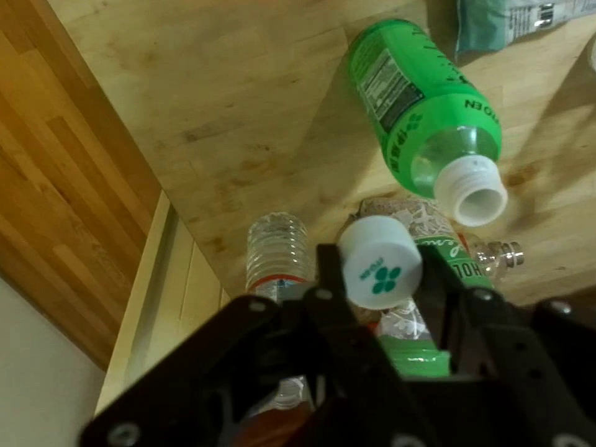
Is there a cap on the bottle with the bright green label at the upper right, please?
No, that bottle is open.

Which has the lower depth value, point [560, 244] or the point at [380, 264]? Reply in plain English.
It's the point at [380, 264].

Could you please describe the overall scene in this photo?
A black gripper is holding a white cap with a green clover-like mark above a light wooden surface. Several plastic bottles lie on the surface, including one with a bright green label and an open white neck. A darker wooden floor is visible on the left.

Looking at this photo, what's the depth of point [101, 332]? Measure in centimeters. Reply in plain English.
188.6 cm or so.

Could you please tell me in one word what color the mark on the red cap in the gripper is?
Green, though the cap is white rather than red.

